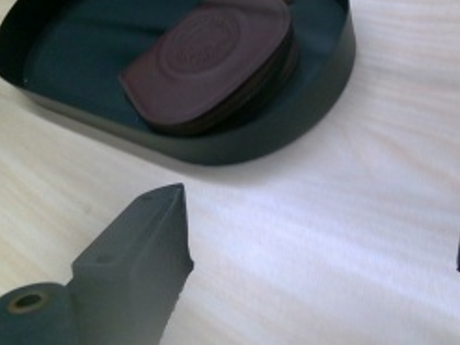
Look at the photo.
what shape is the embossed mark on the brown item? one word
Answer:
Round
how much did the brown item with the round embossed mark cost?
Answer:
Can't tell from the photo.
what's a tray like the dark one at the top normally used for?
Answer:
It's used to hold small items and keep them together in one place.
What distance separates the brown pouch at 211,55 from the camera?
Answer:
About 23.7cm from the camera.
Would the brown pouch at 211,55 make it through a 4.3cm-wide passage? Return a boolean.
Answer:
false
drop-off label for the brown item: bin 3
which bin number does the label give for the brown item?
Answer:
Bin 3
